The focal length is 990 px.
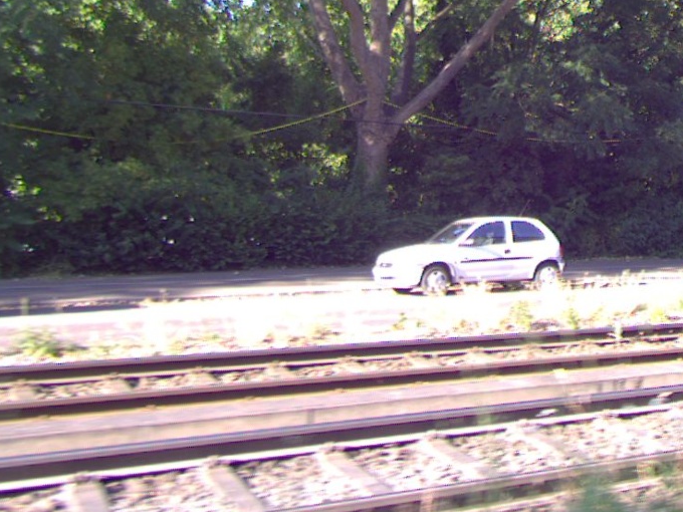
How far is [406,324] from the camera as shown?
1059cm

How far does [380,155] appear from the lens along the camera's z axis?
996 inches

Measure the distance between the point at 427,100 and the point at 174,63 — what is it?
9120 mm

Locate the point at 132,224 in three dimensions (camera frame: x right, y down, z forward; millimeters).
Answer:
(-4124, -640, 21248)

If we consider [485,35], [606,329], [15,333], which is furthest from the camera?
[485,35]

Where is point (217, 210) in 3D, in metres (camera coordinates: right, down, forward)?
(-2.58, -0.98, 22.27)

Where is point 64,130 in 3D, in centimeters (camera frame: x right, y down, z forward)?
(-583, -265, 2276)

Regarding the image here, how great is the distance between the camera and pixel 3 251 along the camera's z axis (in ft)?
67.6

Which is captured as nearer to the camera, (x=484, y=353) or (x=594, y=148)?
(x=484, y=353)

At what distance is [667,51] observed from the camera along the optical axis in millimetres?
29974

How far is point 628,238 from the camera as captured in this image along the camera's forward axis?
88.1 feet

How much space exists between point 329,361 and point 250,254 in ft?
45.8

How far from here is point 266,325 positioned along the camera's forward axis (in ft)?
34.4

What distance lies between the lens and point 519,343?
32.4 ft

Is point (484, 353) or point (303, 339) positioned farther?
point (303, 339)

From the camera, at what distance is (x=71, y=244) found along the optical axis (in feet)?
69.1

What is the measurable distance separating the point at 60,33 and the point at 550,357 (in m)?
14.1

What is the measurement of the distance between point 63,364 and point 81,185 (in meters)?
12.7

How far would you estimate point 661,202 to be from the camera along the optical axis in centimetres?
2696

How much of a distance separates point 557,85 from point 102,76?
38.0ft

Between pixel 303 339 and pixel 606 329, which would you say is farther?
pixel 606 329

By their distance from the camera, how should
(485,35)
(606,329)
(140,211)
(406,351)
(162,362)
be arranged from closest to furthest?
1. (162,362)
2. (406,351)
3. (606,329)
4. (140,211)
5. (485,35)

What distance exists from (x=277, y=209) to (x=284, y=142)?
11.4ft
